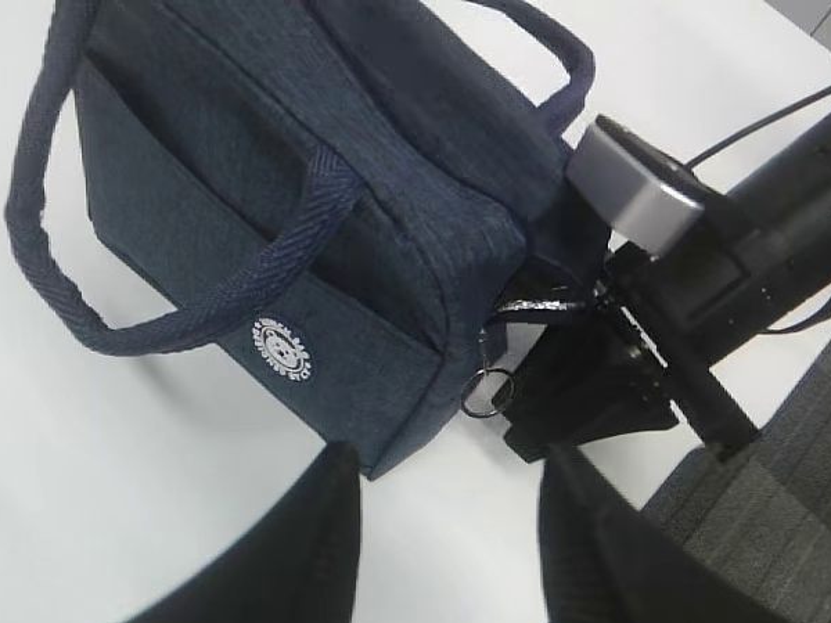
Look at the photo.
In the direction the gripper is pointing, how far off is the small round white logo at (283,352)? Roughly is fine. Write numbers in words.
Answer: Nineteen centimetres.
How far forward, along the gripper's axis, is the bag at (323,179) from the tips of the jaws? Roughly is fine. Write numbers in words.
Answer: Eleven centimetres.
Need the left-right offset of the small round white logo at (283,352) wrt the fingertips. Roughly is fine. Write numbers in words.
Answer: Eight centimetres left.
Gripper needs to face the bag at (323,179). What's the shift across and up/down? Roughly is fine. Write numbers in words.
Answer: Four centimetres left, four centimetres up.
